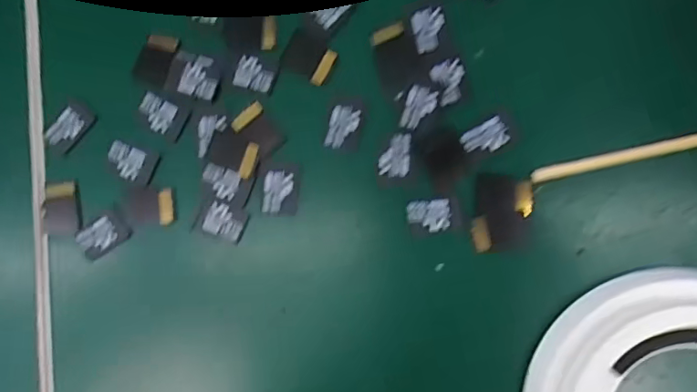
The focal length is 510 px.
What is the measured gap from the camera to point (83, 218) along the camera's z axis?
0.147 m

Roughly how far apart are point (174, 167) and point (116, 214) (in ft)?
0.071

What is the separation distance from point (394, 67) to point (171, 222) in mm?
75

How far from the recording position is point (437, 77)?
13.7 centimetres

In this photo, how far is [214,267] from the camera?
0.474 feet

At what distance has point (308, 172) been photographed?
14.1 cm

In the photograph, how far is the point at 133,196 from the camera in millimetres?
145

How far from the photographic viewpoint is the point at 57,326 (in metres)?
0.148

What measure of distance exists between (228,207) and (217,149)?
1.7 centimetres

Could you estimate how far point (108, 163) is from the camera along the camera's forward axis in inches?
5.81

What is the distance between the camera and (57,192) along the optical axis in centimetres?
14.7

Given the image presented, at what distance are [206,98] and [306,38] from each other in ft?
0.107

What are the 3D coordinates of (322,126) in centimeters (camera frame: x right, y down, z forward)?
(-0.7, -1.9, 14.1)

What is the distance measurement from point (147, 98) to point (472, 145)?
0.092 meters

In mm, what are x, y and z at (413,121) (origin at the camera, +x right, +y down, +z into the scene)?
(17, -20, 137)

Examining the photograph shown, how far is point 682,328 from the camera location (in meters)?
0.119

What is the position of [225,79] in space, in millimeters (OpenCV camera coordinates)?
(-34, -33, 144)

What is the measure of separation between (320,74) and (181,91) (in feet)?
0.131
